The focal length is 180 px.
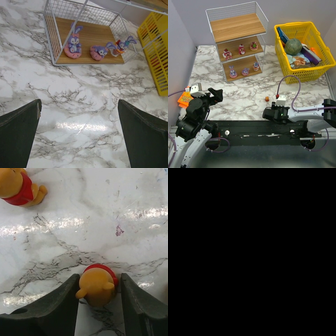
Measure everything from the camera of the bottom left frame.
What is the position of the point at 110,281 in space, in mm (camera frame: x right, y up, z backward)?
(17, -19, -113)

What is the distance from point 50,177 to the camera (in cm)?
15.6

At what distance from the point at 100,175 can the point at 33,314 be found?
123 mm

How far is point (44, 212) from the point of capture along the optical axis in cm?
15.8

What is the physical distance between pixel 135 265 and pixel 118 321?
0.170 ft

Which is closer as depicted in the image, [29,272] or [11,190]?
[11,190]

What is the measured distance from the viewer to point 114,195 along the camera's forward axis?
0.484 ft

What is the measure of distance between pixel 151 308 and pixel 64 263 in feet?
0.314

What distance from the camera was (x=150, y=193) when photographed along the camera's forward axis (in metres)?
0.143

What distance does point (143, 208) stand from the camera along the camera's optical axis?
0.144 metres

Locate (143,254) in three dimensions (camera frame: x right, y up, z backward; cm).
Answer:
(5.1, -0.2, -14.5)

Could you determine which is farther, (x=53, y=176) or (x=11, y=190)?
(x=53, y=176)

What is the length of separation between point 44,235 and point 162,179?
111 millimetres

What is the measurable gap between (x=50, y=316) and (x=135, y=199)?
0.115 meters

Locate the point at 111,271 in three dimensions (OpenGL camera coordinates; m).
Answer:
(0.022, -0.016, -0.138)

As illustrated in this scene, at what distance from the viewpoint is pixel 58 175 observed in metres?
0.154

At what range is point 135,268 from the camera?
5.78 inches

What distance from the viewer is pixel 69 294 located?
10.7 cm

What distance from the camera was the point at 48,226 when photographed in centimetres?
15.8

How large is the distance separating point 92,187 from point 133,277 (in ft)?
0.277
